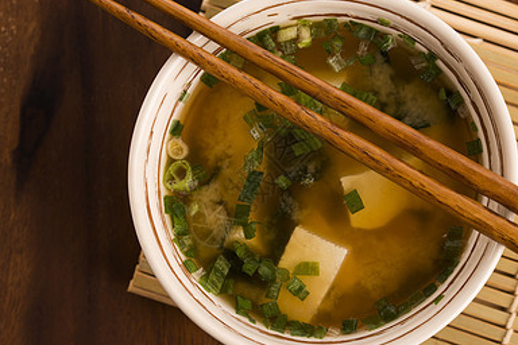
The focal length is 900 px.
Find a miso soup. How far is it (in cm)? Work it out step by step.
Position in the image: (316, 192)
Opposite edges: (254, 321), (389, 22)
Size in the image = sqrt((389 - 254)**2 + (321 - 22)**2) = 328 px
Real size ~ 10.0 cm
Distance = focal length * real size / size in the image = 900 * 10.0 / 328 = 27.4 cm
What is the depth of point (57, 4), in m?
0.302
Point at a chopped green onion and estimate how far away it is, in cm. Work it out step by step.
Position in the image: (217, 275)
Opposite edges: (213, 294), (223, 256)
Size in the image = sqrt((223 - 213)**2 + (294 - 256)**2) = 39 px
Real size ~ 1.2 cm
Distance = focal length * real size / size in the image = 900 * 1.2 / 39 = 27.7 cm
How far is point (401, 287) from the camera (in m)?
0.274
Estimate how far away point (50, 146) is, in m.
0.304
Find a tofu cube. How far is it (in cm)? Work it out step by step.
Position in the image: (313, 283)
Opposite edges: (297, 320), (319, 236)
Size in the image = sqrt((319 - 297)**2 + (320 - 236)**2) = 87 px
Real size ~ 2.6 cm
Distance = focal length * real size / size in the image = 900 * 2.6 / 87 = 26.9 cm
